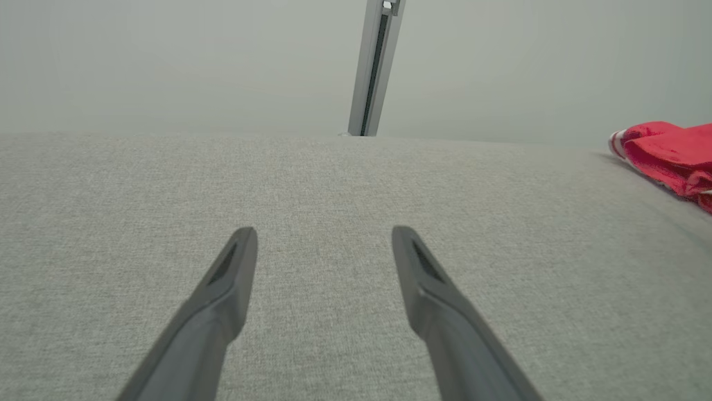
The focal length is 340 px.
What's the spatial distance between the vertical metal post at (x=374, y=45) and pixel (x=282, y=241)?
Straight line: 54.2 cm.
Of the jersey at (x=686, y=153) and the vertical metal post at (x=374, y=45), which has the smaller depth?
Pretty sure it's the jersey.
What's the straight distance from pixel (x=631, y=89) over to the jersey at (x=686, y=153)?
Somewhere around 47.4 cm.
